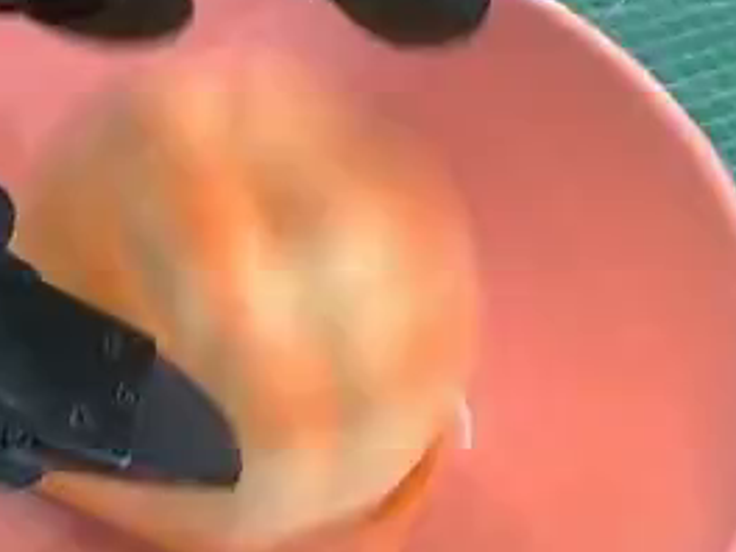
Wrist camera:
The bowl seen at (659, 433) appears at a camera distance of 22.5 cm.
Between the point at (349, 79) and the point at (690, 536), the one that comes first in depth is the point at (690, 536).
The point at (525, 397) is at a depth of 25.4 cm.
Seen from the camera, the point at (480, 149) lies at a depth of 26.1 cm.
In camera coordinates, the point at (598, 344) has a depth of 24.6 cm.
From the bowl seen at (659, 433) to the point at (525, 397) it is 3.6 cm.
